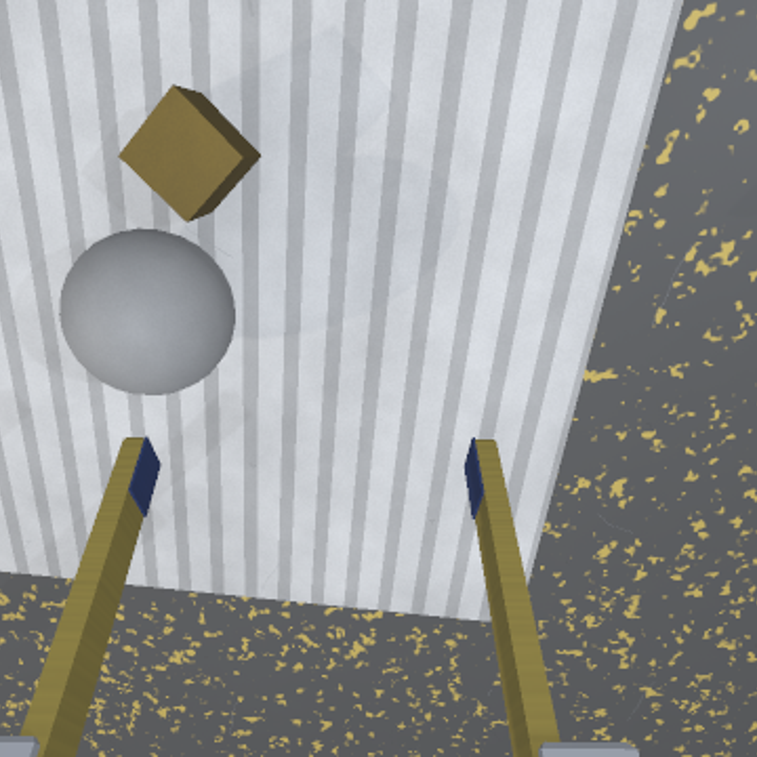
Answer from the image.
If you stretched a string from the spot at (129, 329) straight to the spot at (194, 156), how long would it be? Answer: Approx. 0.057 metres.
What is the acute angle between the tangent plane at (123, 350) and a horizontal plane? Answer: Approx. 8 deg.
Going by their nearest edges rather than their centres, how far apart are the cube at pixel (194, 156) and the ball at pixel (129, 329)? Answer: Approx. 0.006 metres.
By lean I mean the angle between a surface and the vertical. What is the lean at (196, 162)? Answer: Approx. 90 deg.
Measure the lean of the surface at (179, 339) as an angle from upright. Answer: Approx. 51 deg.
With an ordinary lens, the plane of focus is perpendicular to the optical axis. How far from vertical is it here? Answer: Approx. 67 deg.
